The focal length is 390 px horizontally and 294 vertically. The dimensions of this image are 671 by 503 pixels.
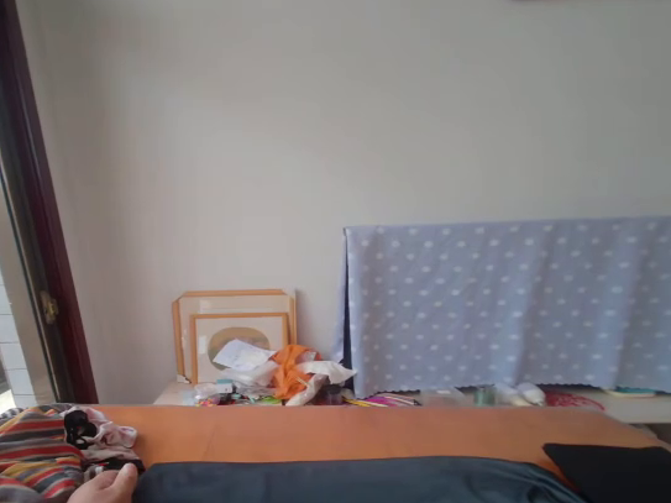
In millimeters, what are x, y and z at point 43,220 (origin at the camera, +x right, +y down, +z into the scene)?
(-907, -140, 1158)

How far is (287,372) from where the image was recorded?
1.23 meters

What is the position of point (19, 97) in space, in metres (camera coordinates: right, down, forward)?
(-0.891, -0.570, 1.149)

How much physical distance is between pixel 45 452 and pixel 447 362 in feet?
4.20

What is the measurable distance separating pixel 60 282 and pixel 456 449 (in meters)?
1.29

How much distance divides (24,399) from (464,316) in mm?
1655

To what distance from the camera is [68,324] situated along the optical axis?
3.862ft

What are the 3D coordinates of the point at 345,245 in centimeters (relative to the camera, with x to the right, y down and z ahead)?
(2.3, -1.1, 131.4)

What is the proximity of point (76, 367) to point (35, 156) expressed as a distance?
91.1cm

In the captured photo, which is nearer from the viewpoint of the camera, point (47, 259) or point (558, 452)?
point (558, 452)

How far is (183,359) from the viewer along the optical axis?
1449 mm

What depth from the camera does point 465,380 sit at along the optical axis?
1399 millimetres

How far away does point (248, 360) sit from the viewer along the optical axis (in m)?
1.35

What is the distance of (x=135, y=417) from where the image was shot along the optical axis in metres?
0.66

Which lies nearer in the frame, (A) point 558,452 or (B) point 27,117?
(A) point 558,452

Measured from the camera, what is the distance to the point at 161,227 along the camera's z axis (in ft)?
4.99

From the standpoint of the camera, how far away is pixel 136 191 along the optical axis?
151.3 cm

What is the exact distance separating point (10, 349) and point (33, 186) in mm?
741

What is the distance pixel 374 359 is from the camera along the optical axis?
4.362ft

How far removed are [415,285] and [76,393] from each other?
131.6 centimetres
